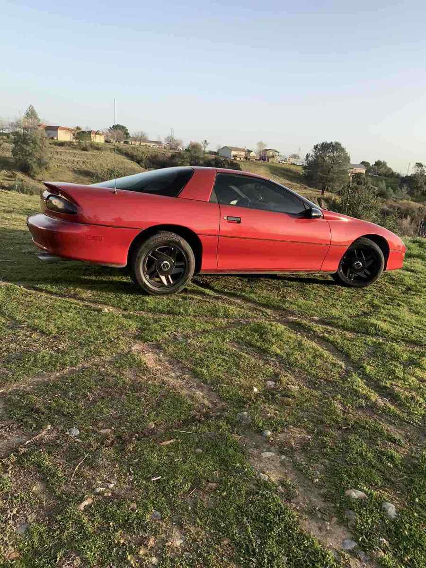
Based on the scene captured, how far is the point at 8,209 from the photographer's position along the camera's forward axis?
384 inches

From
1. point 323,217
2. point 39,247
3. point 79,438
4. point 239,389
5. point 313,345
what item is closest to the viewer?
point 79,438

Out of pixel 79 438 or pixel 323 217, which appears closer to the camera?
pixel 79 438

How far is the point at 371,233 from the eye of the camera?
17.8 ft

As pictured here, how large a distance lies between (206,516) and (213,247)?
3.16 meters

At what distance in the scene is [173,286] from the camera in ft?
14.4

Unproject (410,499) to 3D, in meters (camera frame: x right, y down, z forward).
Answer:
(0.98, 1.07, 1.84)

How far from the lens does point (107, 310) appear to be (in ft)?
12.4

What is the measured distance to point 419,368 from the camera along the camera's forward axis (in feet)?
10.6

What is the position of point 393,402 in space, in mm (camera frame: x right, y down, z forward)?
(1309, 858, 2684)

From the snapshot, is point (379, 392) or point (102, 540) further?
point (379, 392)

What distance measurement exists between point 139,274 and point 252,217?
5.07 ft

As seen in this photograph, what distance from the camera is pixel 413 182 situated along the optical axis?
6875 cm

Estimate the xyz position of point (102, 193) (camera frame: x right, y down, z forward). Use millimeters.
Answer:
(-1198, -982, 4020)

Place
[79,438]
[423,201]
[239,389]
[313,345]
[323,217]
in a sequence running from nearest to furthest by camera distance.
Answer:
[79,438] < [239,389] < [313,345] < [323,217] < [423,201]

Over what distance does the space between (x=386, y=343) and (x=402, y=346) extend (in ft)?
0.50

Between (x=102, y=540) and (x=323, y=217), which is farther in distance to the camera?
(x=323, y=217)

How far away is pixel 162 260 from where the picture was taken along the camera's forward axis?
426 cm

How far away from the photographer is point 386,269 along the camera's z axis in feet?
18.5

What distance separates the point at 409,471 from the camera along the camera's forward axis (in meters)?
2.02

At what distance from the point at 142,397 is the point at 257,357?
111 centimetres

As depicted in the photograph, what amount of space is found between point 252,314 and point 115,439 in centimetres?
234

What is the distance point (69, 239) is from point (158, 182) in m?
1.24
